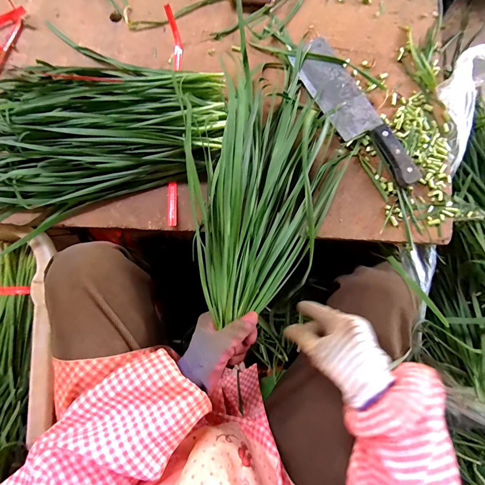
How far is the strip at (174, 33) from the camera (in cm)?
45.3
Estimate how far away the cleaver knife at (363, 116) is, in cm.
43.9
